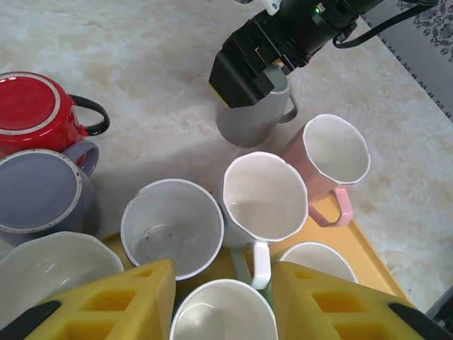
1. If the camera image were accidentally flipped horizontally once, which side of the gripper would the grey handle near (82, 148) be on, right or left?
right
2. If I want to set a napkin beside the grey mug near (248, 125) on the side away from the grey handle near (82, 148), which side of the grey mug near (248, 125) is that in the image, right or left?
right
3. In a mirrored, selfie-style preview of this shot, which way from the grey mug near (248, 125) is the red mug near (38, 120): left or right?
right
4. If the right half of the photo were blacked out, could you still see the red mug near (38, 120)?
yes
